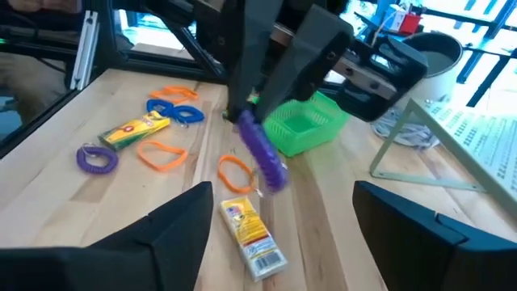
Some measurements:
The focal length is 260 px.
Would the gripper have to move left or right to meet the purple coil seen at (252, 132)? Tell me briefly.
Relative to the end effector, the purple coil seen at (252, 132) falls on the left.
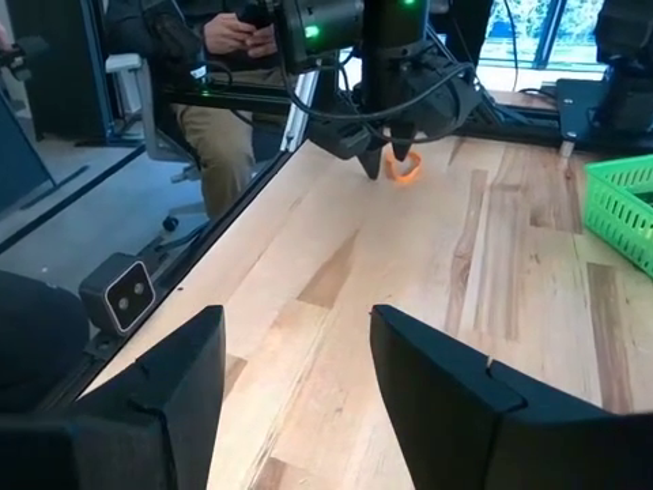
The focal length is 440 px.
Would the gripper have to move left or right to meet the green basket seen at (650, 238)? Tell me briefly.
Relative to the end effector, the green basket seen at (650, 238) falls on the right.
